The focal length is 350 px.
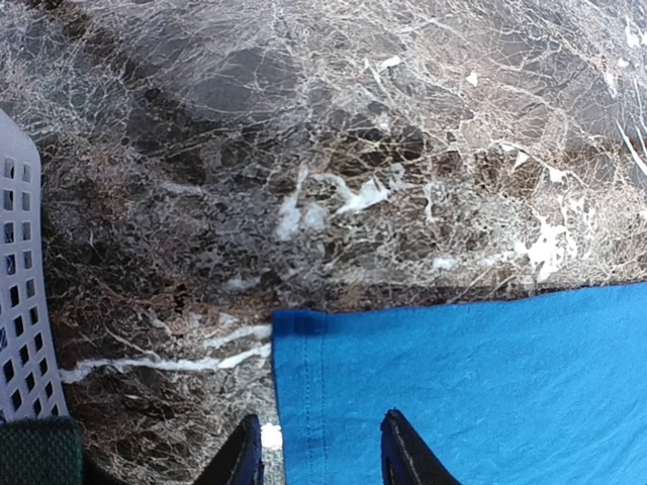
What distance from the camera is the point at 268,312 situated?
12.8 cm

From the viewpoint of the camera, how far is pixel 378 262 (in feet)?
0.425

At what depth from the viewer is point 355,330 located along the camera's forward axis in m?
0.129

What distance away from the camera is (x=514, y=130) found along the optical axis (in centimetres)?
13.0

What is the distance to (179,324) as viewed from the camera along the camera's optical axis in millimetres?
125

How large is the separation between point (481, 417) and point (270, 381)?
0.102 metres

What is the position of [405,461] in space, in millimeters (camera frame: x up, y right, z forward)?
(-49, 20, 65)

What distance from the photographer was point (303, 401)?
0.421 feet

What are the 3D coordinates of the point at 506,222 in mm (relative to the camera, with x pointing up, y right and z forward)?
(9, 82, 133)

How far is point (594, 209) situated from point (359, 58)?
0.139 m

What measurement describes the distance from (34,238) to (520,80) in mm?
216

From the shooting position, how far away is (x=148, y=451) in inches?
5.07

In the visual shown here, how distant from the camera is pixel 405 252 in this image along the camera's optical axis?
0.426ft

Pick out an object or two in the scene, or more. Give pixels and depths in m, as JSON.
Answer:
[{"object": "shirt", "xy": [485, 384], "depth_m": 0.138}]

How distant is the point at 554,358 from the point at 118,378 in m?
0.206
